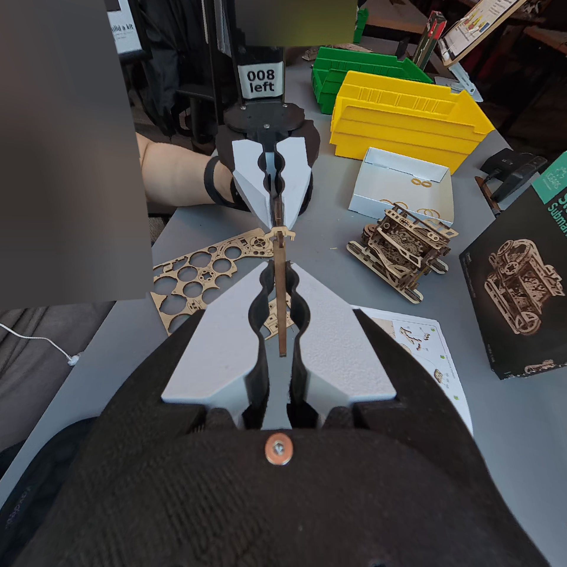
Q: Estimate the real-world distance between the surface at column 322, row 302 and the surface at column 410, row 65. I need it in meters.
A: 0.982
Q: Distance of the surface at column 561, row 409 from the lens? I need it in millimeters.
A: 270
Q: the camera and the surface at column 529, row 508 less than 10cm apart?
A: No.
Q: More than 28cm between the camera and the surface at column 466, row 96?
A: Yes.
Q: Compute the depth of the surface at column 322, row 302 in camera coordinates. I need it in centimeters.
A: 9.9
